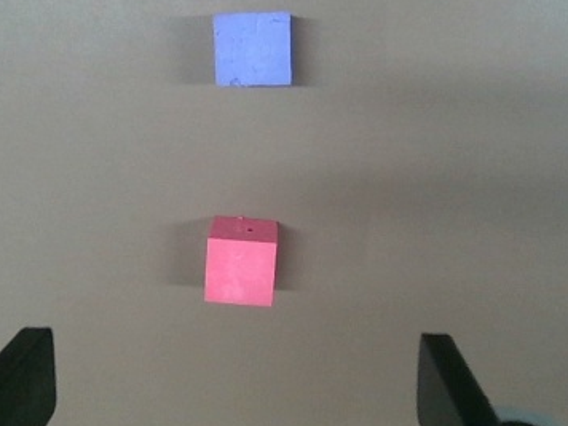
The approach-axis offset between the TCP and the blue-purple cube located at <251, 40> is 34.4 centimeters.
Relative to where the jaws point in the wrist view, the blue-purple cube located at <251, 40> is 10.8 centimeters up.
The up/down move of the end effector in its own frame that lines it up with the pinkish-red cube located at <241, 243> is 6.3 centimeters down.
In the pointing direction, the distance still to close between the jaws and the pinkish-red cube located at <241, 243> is 36.3 centimeters.
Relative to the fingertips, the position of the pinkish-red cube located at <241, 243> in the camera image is higher.
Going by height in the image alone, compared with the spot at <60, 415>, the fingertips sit higher.
